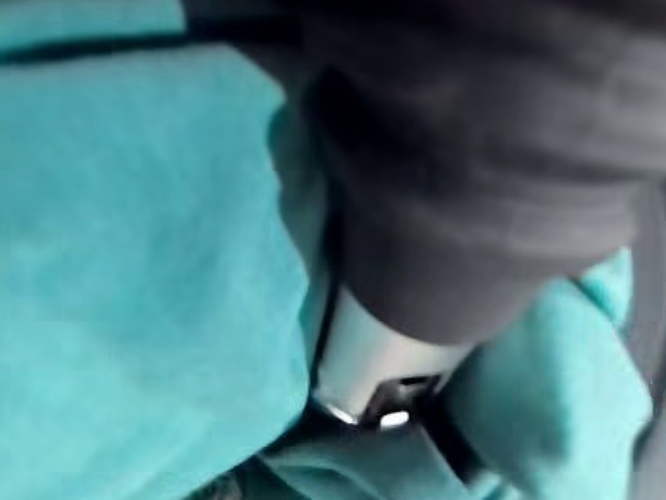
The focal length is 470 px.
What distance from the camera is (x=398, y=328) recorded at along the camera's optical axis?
0.07 meters

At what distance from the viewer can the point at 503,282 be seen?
2.60 inches

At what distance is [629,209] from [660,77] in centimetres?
1.8

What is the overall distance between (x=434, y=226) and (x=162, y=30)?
0.04m

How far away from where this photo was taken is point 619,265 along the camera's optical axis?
0.08 meters

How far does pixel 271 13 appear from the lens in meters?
0.06

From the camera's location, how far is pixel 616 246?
0.07 meters

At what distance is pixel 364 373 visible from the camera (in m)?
0.08

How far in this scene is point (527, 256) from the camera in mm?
63

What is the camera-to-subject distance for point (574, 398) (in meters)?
0.08

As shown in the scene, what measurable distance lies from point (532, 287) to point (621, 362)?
0.03m

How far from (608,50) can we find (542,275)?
2.9cm

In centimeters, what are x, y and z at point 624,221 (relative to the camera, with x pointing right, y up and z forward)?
(3.9, 0.4, 6.4)

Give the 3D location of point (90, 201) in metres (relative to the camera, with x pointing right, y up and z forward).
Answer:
(-0.027, 0.005, 0.051)

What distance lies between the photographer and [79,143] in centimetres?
5.0

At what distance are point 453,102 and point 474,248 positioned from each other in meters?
0.02

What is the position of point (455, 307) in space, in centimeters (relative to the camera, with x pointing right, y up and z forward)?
(1.8, -0.9, 6.9)
